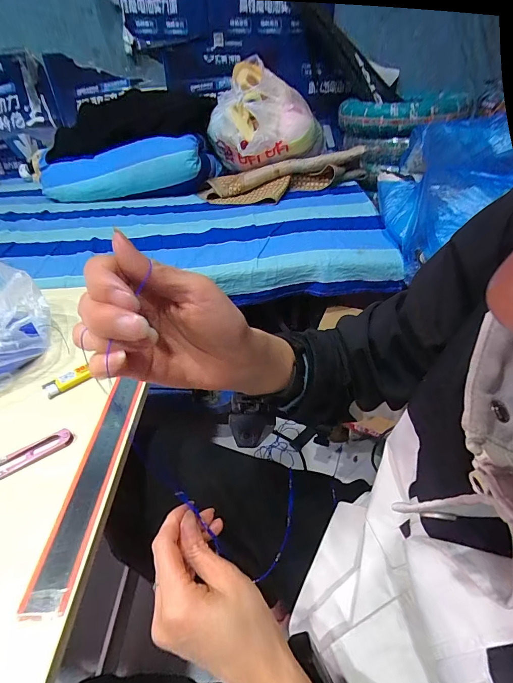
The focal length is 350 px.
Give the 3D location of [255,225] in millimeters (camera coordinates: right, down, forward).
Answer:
(-2, -286, 848)

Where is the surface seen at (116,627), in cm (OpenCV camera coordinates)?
(-24.1, 49.6, 59.7)

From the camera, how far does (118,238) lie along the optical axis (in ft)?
0.59

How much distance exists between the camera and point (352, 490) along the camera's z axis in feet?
1.58

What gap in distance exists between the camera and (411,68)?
1.22 metres

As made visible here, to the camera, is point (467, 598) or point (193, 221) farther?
point (193, 221)

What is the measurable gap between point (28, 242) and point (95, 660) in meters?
0.89

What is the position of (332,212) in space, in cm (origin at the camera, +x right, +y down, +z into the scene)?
(19.4, -32.9, 88.1)

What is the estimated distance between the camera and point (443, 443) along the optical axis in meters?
0.25

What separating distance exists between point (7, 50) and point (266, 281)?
1.32m

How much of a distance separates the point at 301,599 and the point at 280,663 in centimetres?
20.5

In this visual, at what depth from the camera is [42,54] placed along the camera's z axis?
4.050ft

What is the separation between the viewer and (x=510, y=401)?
152 millimetres

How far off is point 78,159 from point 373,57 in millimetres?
985

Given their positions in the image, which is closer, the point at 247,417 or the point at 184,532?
the point at 184,532

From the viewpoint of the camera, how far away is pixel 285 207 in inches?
36.47

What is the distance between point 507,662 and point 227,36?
1.64 meters

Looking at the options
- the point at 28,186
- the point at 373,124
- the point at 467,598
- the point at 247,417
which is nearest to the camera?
the point at 467,598

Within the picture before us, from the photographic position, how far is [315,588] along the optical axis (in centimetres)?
38.8

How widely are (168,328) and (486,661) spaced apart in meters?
0.26

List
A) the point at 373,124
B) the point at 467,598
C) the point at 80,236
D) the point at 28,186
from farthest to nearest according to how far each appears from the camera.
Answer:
the point at 28,186, the point at 373,124, the point at 80,236, the point at 467,598

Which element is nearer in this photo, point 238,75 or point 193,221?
point 193,221

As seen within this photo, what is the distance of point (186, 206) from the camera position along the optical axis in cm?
102.1
